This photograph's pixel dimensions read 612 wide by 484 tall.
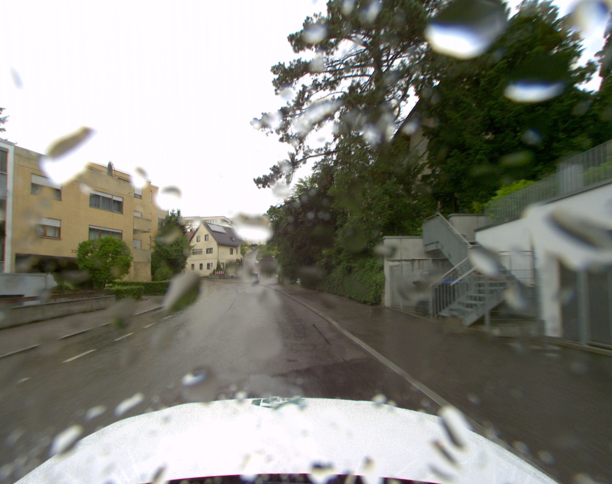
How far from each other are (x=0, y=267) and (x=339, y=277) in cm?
2083

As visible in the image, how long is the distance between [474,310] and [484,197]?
26.7 ft

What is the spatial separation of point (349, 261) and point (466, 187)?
6.43 metres

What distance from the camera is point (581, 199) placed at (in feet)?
25.2

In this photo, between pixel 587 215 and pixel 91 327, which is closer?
pixel 587 215

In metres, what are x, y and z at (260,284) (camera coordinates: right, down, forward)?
(-6.13, 5.54, 42.44)

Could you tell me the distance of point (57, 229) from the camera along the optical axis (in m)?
21.8

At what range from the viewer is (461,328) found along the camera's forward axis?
27.6 ft

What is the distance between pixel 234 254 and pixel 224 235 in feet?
15.0

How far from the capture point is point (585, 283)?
7.82 m

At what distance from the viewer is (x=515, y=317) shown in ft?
27.9

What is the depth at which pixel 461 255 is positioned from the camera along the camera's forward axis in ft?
35.4

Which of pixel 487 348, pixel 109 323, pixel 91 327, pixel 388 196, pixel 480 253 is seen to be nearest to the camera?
pixel 487 348

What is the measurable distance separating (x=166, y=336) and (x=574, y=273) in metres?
9.79

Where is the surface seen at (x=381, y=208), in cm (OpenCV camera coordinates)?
(316, -139, 1488)

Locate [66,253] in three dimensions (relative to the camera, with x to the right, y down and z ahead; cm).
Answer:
(-1727, 79, 2209)

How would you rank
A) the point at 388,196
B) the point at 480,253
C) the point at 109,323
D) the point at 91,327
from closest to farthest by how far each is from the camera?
the point at 91,327 < the point at 109,323 < the point at 480,253 < the point at 388,196

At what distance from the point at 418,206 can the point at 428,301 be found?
6477mm

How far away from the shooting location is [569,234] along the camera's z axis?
26.1 feet

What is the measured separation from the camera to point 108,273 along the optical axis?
55.9ft

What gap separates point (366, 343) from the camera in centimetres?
695

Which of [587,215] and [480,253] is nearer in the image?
[587,215]

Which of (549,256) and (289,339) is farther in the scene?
(549,256)
